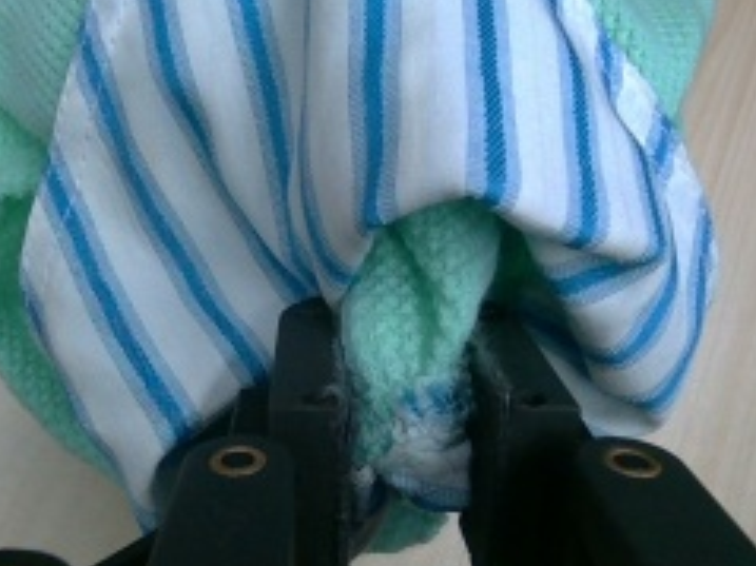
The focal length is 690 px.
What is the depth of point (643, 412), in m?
0.099
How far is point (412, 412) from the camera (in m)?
0.088
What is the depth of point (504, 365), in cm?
8.5
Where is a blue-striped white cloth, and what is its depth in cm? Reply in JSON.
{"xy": [330, 80], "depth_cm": 7.8}
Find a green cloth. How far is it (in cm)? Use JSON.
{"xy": [438, 257], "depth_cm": 8.6}
